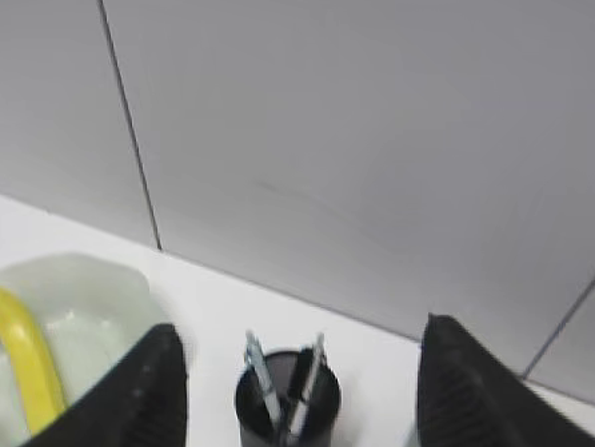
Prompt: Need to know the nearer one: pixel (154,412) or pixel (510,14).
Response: Pixel (154,412)

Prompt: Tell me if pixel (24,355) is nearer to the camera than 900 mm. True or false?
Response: True

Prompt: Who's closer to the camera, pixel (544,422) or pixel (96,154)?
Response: Pixel (544,422)

